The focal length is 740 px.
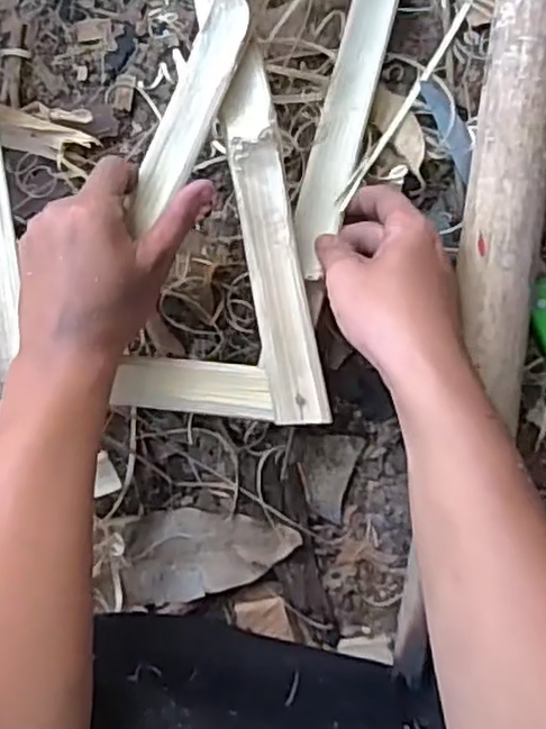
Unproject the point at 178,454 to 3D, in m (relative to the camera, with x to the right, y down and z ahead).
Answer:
(-0.064, 0.054, 0.497)

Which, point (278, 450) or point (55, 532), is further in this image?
point (278, 450)

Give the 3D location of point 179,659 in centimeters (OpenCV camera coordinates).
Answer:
(-5.6, 16.0, 45.5)

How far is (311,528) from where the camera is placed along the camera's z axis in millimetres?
504

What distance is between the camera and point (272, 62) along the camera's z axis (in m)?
0.47

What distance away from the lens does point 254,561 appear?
486mm

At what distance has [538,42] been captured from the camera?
423 millimetres

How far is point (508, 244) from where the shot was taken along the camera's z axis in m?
0.44

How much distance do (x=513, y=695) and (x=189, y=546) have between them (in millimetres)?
214

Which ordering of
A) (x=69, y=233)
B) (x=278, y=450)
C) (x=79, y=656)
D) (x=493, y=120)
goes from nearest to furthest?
1. (x=79, y=656)
2. (x=69, y=233)
3. (x=493, y=120)
4. (x=278, y=450)

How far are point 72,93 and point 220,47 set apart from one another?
0.418 ft

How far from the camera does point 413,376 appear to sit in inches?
14.54

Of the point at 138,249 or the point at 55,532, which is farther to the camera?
the point at 138,249

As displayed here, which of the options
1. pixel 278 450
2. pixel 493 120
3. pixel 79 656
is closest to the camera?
pixel 79 656

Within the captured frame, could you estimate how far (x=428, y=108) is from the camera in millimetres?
469

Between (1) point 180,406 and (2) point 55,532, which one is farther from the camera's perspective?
(1) point 180,406

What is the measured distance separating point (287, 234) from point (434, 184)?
0.12 metres

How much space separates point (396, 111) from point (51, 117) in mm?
224

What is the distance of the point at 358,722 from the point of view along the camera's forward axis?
0.49m

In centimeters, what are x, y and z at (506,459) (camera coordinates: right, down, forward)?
(9.9, 3.7, 35.3)

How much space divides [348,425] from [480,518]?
0.550ft

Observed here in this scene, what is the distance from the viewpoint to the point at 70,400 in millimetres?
362

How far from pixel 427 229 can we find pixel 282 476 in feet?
0.59
